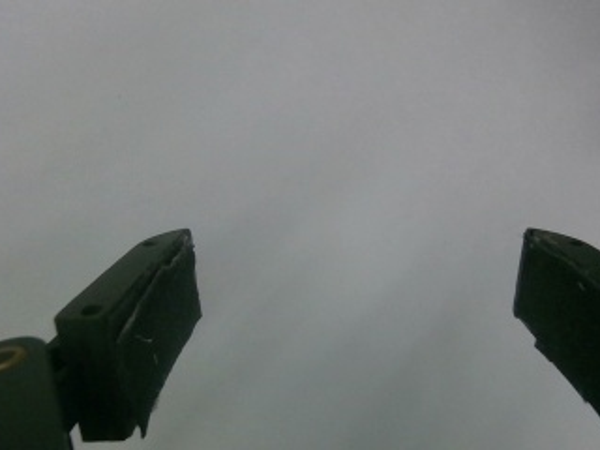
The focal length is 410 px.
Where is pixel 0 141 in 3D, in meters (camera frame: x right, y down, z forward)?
(-0.119, -0.033, 0.167)

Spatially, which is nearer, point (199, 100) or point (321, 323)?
point (321, 323)

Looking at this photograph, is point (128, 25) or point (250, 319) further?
point (128, 25)

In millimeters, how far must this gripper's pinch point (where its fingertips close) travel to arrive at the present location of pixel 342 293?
67

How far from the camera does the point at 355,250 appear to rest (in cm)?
18.4

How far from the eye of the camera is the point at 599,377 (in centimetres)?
7.1

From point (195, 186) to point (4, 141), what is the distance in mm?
76

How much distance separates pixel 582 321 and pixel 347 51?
18.6cm

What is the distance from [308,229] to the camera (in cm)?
18.2

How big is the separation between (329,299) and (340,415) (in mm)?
46

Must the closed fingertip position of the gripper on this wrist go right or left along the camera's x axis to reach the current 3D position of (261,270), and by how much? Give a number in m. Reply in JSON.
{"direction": "left", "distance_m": 0.030}

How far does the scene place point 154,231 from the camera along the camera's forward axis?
0.550ft

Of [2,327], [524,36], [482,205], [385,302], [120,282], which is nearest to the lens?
[120,282]

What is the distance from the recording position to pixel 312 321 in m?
0.17

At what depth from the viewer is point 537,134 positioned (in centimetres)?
23.1

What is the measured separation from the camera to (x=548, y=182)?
0.22 m

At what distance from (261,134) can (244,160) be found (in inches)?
0.64

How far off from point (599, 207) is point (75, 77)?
0.909 ft

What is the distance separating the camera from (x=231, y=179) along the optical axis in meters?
0.18

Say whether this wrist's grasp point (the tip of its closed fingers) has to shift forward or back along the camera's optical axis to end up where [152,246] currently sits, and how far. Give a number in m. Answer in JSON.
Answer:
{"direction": "back", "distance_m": 0.023}

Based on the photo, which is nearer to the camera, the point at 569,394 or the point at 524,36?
the point at 569,394

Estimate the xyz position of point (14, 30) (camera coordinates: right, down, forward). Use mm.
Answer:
(-125, -85, 183)

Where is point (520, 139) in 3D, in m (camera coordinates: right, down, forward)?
(0.126, -0.049, 0.226)

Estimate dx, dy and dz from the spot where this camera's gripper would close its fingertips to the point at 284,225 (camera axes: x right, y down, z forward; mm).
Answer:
(-21, -7, 67)

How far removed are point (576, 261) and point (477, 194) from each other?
13.9 cm

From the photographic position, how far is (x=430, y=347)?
177 mm

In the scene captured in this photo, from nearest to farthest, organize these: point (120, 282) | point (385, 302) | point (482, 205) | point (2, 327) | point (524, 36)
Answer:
point (120, 282)
point (2, 327)
point (385, 302)
point (482, 205)
point (524, 36)
